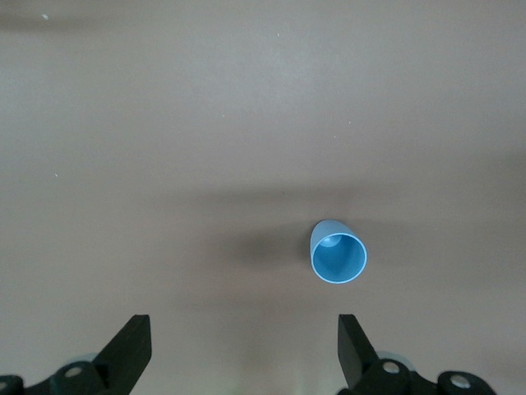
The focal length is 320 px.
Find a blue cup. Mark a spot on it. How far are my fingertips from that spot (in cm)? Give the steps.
Where the fingertips would meet: at (245, 321), depth: about 16.4 cm
Blue cup: at (339, 254), depth: about 52.6 cm
Ahead = object depth - fingertip depth = 52.6 - 16.4 = 36.2 cm
Right of the fingertips: about 13.2 cm
Down from the fingertips: about 2.6 cm
Total distance = sqrt(ahead^2 + right^2 + down^2) = sqrt(36.2^2 + 13.2^2 + 2.6^2) = 38.6 cm
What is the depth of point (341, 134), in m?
0.505
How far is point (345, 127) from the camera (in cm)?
50.1
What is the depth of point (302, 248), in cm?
55.7
